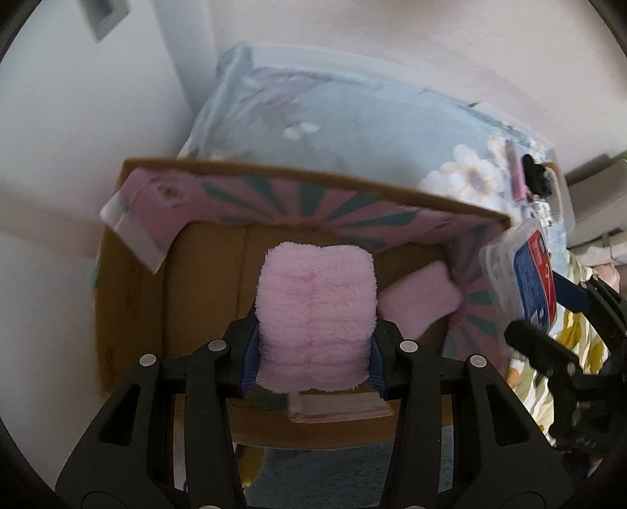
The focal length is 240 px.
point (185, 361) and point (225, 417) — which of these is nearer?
point (225, 417)

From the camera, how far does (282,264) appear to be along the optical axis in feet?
0.34

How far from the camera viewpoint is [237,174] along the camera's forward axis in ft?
0.52

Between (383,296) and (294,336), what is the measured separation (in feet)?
0.47

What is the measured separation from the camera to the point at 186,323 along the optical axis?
207mm

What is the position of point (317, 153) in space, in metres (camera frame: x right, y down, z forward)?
(0.006, -0.116, 0.259)

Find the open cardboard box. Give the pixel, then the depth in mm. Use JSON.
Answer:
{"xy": [129, 297], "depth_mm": 162}

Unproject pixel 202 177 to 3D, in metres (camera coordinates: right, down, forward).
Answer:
(-0.082, -0.058, 0.160)

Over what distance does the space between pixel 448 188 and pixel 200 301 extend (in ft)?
1.10

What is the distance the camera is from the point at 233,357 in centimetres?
7.7

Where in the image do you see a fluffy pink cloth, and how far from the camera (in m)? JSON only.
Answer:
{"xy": [316, 313], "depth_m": 0.095}

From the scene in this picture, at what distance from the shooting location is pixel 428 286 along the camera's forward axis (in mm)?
217

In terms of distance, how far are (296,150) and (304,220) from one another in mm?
95

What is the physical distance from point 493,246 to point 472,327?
9.5cm

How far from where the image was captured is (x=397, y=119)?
294mm

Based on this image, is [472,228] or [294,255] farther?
[472,228]

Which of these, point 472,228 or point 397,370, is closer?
point 397,370

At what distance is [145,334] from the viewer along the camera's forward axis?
0.18 metres

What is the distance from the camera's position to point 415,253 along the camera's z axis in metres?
0.25
